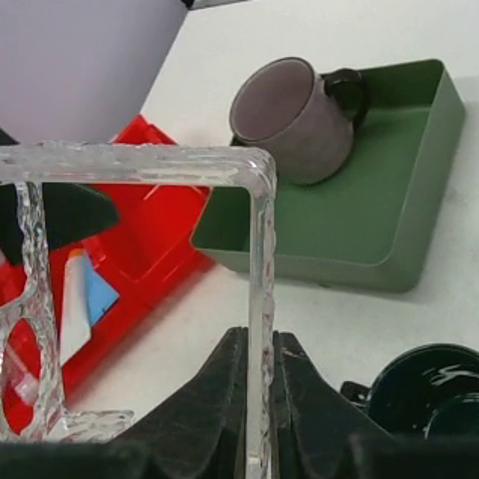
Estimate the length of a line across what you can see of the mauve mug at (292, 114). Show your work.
Actual span: about 11.4 cm
Endpoints: (238, 92), (353, 139)
Span in the image = sqrt((353 - 238)^2 + (139 - 92)^2) = 124 px
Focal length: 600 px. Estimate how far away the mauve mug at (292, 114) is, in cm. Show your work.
Distance from the camera = focal length * actual span / span in the image = 600 * 11.4 / 124 = 55.2 cm
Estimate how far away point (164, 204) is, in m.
0.686
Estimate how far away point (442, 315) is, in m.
0.443
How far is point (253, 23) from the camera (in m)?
0.744
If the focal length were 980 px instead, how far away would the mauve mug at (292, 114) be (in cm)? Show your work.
Distance from the camera = focal length * actual span / span in the image = 980 * 11.4 / 124 = 90.1 cm
